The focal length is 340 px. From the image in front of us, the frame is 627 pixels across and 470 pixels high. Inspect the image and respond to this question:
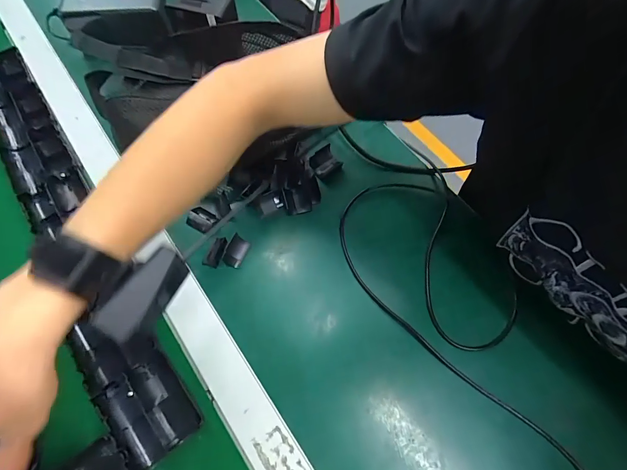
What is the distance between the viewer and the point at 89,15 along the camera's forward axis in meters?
0.43

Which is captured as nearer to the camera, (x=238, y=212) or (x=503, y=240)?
(x=503, y=240)

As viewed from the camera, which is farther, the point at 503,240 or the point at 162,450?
the point at 503,240

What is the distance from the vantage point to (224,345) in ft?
1.08

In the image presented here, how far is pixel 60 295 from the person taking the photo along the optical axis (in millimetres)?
215

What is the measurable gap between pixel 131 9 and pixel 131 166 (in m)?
0.32

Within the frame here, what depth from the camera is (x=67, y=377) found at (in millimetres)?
354

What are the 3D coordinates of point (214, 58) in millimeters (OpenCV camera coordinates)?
(-136, -242, 461)

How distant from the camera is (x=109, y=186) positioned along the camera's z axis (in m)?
0.24

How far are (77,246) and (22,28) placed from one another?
497 mm

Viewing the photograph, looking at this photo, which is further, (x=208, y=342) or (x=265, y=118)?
(x=208, y=342)

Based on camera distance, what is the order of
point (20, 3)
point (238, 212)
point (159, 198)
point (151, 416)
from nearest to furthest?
1. point (159, 198)
2. point (151, 416)
3. point (238, 212)
4. point (20, 3)

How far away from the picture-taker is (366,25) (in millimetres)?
230

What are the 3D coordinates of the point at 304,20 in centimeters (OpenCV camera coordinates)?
(-2.2, -55.7, 87.1)

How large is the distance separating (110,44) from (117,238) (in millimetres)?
333

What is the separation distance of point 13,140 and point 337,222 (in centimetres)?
40.4

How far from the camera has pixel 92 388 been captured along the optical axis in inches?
11.71

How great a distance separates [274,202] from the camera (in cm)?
38.4

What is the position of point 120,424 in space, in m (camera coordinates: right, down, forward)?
(-0.167, 0.164, 0.290)

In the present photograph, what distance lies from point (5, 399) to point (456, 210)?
0.41m

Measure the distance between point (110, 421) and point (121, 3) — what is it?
0.48 m

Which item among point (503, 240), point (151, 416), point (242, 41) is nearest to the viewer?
point (151, 416)

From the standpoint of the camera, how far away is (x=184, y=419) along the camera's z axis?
30.5cm
